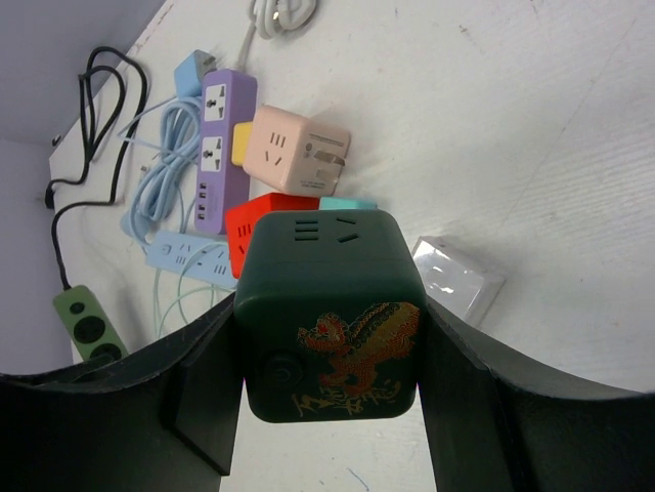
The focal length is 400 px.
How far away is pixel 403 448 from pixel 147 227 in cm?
40.5

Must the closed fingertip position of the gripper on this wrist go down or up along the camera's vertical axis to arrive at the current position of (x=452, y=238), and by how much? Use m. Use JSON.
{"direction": "up", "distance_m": 0.027}

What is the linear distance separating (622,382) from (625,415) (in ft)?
0.707

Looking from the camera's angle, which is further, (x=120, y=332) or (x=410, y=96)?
(x=120, y=332)

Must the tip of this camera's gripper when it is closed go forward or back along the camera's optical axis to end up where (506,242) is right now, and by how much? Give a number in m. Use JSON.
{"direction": "forward", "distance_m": 0.099}

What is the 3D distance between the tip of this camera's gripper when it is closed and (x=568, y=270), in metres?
0.155

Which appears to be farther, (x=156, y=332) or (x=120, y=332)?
(x=120, y=332)

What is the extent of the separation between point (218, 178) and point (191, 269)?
0.314 ft

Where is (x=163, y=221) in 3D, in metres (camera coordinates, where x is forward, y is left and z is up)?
(0.518, 0.223, 0.039)

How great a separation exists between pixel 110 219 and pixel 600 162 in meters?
0.646

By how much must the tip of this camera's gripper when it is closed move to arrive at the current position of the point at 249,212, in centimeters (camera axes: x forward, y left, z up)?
(16.5, 6.6, 4.9)

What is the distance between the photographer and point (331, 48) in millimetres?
333

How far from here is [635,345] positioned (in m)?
0.208

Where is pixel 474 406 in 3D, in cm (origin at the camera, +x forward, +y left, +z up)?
(7.9, -2.7, -3.0)

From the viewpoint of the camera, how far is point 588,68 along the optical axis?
8.58 inches

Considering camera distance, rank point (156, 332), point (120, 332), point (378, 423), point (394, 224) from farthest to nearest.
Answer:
point (120, 332)
point (156, 332)
point (378, 423)
point (394, 224)

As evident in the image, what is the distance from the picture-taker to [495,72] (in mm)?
249

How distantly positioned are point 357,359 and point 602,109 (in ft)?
0.659

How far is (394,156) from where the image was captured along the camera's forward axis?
0.298 metres

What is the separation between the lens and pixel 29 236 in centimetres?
78.9

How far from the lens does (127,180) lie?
0.583 metres

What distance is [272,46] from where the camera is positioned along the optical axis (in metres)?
0.378

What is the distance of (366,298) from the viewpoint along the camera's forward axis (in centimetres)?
10.9

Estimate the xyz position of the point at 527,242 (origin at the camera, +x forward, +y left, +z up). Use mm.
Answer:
(241, -115, 6)

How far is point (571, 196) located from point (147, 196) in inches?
17.30

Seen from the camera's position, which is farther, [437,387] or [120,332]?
[120,332]

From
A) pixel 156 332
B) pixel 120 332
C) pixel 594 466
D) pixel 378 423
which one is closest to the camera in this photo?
pixel 594 466
